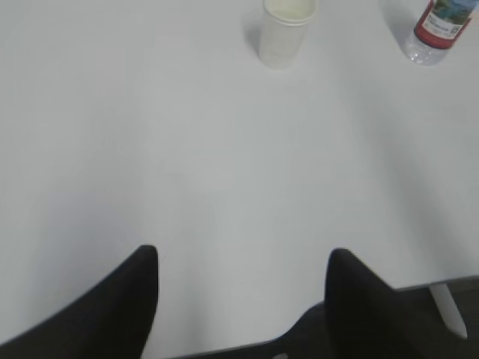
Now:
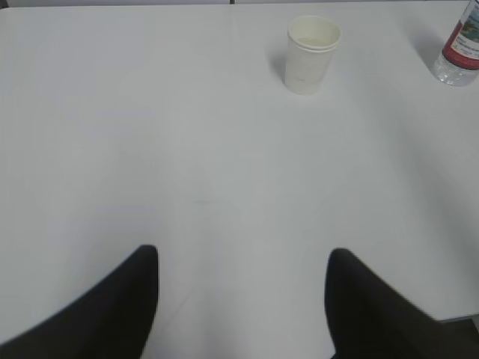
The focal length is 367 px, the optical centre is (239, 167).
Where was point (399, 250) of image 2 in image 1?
[363, 222]
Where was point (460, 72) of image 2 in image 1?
[430, 51]
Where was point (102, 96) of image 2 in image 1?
[69, 64]
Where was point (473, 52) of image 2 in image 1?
[442, 31]
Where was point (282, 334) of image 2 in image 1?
[251, 302]
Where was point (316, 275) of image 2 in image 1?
[285, 246]
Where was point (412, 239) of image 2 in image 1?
[376, 212]
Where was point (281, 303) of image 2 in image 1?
[251, 273]
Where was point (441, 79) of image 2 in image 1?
[411, 58]
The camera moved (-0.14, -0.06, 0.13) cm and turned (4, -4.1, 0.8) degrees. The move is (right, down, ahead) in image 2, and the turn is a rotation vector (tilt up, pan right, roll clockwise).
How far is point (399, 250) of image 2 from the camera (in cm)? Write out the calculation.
Same point in image 1: (363, 222)
Lens distortion: small
Without the rotation = (363, 222) rotated by (-4, 4.1, -0.8) degrees = (396, 248)
Shift in x = 396 - 399 = -3 px, too small to triangulate
Depth ~ 38.9 cm
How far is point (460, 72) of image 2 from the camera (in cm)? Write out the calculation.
Same point in image 1: (430, 51)
Lens distortion: small
Without the rotation = (430, 51) rotated by (-4, 4.1, -0.8) degrees = (459, 72)
Shift in x = 459 - 460 = -1 px, too small to triangulate
Depth ~ 54.1 cm
